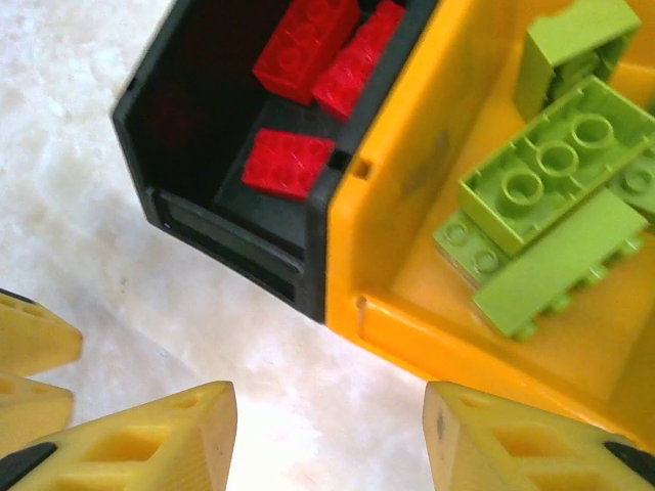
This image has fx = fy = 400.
Prompt: Report the red lego at <285, 163>'s offset above or below the gripper's aim line in the end effector's frame.
Response: up: 0.9in

Prompt: What forward distance along the gripper's axis separates the fingertips from the black container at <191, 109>?
Response: 5.8in

Prompt: How far should the end effector advance along its axis to be level with the lime green lego at <571, 148>?
Response: 2.9in

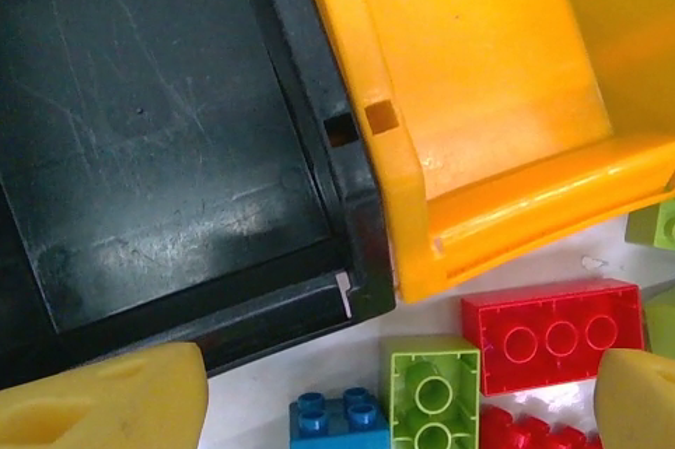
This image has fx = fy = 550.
Prompt: Report the square blue plastic brick at <339, 435>'s offset above or below the gripper's aim line in the end effector's frame.
Response: down: 3.1in

Prompt: What forward distance along the gripper's axis separates the fingertips from the square blue plastic brick at <339, 435>?
Response: 2.0in

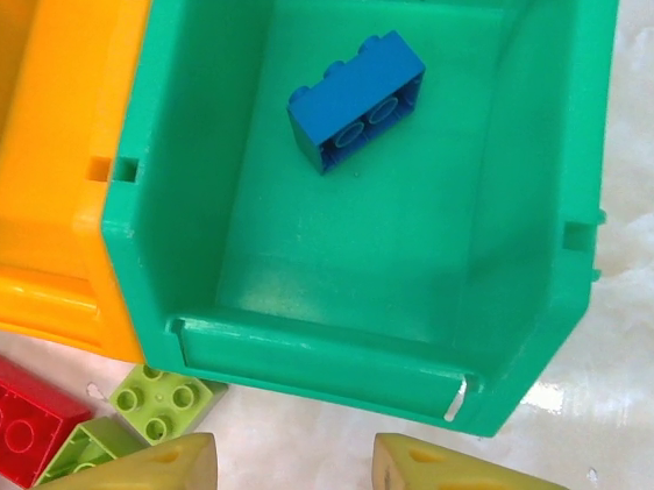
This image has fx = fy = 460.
Prompt: Report the blue brick at <365, 94>'s offset above or below the gripper's aim line in the end effector's frame.
Response: up: 2.5in

Prompt: What forward distance along the gripper's axis separates the fingertips from the square lime brick at <161, 403>?
Response: 2.7in

